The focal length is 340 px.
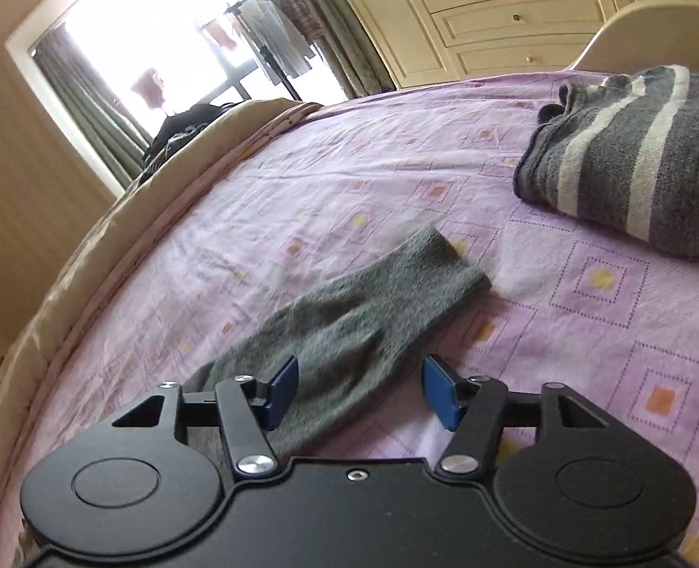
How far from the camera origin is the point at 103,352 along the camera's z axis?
399 mm

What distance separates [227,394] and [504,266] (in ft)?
0.437

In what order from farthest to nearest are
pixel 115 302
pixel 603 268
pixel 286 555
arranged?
pixel 115 302
pixel 603 268
pixel 286 555

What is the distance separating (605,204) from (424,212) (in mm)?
116

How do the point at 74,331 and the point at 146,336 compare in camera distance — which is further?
the point at 74,331

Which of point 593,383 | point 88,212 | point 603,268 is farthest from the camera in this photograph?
point 88,212

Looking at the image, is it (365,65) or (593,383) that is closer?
(593,383)

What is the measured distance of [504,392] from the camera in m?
0.082

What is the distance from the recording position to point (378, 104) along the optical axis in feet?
1.511

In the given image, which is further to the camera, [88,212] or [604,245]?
[88,212]

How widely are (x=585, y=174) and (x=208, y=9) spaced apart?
2562 millimetres

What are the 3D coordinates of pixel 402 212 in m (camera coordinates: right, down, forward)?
(0.035, -0.048, 0.228)

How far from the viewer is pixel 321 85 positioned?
208.3 centimetres

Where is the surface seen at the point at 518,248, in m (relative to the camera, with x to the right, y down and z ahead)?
(0.083, -0.018, 0.155)

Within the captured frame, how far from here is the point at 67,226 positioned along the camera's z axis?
1.531m

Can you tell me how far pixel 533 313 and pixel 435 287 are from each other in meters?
0.050

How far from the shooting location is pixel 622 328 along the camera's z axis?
101mm

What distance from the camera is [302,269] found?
24.5 centimetres

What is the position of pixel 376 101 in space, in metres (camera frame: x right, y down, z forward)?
(0.039, -0.281, 0.479)

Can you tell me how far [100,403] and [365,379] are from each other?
34.8 cm

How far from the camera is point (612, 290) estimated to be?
0.112m

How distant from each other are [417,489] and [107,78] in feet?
8.781

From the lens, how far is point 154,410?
0.255 ft
